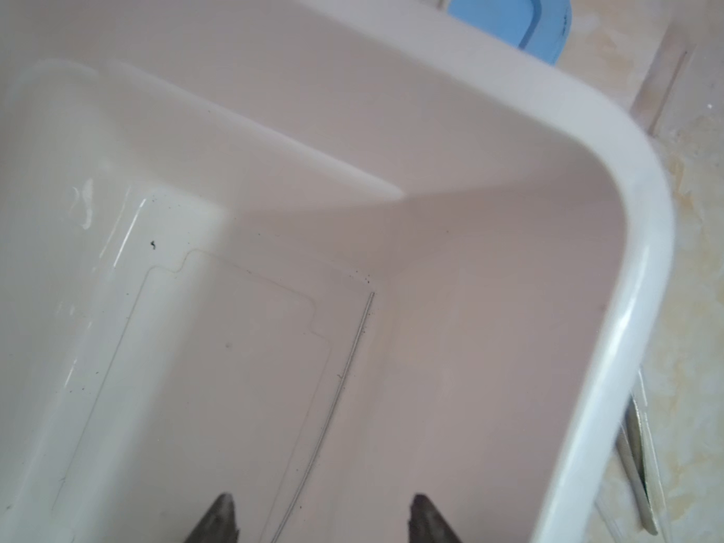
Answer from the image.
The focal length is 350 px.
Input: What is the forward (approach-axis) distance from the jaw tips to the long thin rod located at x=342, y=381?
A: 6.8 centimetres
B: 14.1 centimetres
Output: B
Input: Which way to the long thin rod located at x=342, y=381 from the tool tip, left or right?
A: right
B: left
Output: A
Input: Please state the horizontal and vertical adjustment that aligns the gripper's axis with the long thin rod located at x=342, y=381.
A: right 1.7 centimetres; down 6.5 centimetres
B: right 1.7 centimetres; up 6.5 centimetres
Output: A
